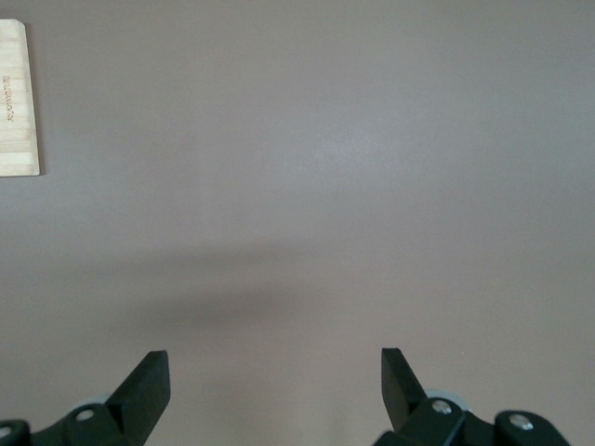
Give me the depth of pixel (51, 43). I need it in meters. 0.575 m
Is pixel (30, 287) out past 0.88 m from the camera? No
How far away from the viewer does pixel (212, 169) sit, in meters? 0.596 m
